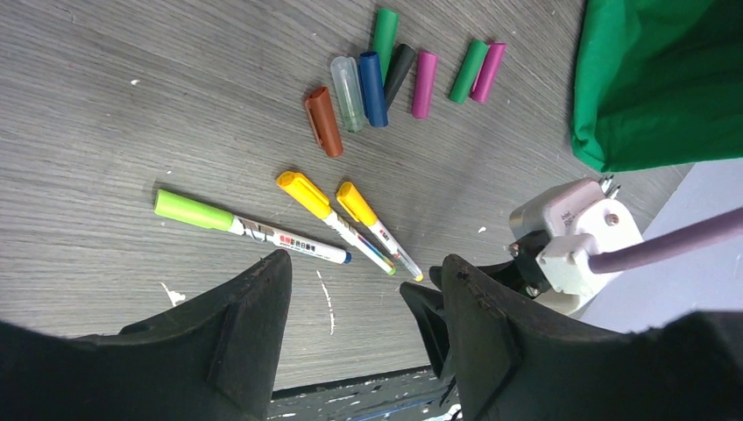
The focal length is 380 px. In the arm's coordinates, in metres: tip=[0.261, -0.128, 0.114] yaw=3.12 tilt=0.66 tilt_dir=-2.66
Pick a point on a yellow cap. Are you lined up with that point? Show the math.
Yellow cap: at (293, 181)
Spot straight below the gripper: (269, 166)
Offset right in the picture ≈ 0.008 m
Offset up in the picture ≈ -0.009 m
Picture right, in the arm's axes = (cos(yaw), sin(yaw)) = (cos(3.12), sin(3.12)) = (-1.000, 0.022)
Picture up, in the arm's axes = (-sin(yaw), cos(yaw)) = (-0.022, -1.000)
Move = offset right × picture right + offset up × picture up = 0.008 × (-1.000, 0.022) + (-0.009) × (-0.022, -1.000) = (-0.008, 0.009) m
Target = tip + move = (0.261, -0.128) + (-0.008, 0.009) = (0.253, -0.119) m
Distance to move = √((-0.008)² + 0.009²) = 0.012 m
Lined up (within 0.02 m)? 0.012 < 0.02, so yes
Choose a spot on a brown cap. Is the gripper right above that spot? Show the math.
Brown cap: at (318, 105)
Spot straight below the gripper: (269, 166)
Offset right in the picture ≈ 0.027 m
Offset up in the picture ≈ 0.034 m
Picture right, in the arm's axes = (cos(yaw), sin(yaw)) = (cos(3.12), sin(3.12)) = (-1.000, 0.022)
Picture up, in the arm's axes = (-sin(yaw), cos(yaw)) = (-0.022, -1.000)
Move = offset right × picture right + offset up × picture up = 0.027 × (-1.000, 0.022) + 0.034 × (-0.022, -1.000) = (-0.028, -0.033) m
Target = tip + move = (0.261, -0.128) + (-0.028, -0.033) = (0.233, -0.161) m
Distance to move = √((-0.028)² + (-0.033)²) = 0.043 m
Lined up (within 0.02 m)? 0.043 ≥ 0.02, so no
